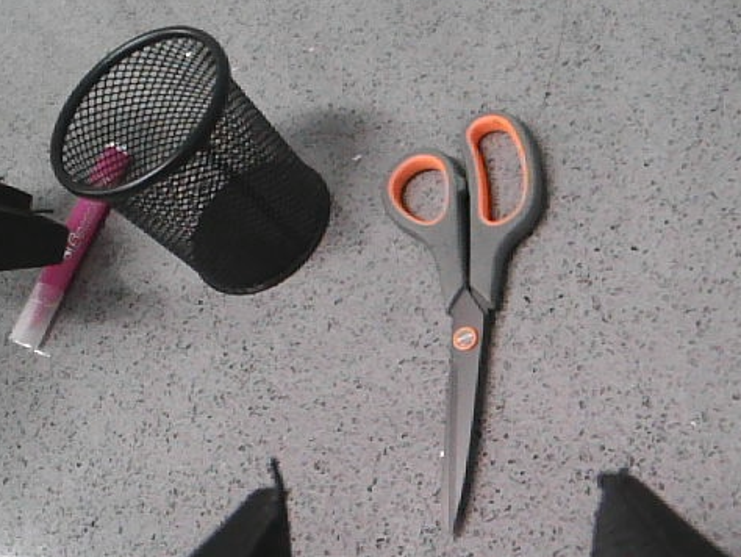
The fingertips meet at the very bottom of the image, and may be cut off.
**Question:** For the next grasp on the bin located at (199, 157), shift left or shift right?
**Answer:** left

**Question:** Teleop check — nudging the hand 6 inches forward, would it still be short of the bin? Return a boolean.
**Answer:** true

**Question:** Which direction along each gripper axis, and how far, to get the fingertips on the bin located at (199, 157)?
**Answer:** left 3.8 inches / up 1.1 inches / forward 8.6 inches

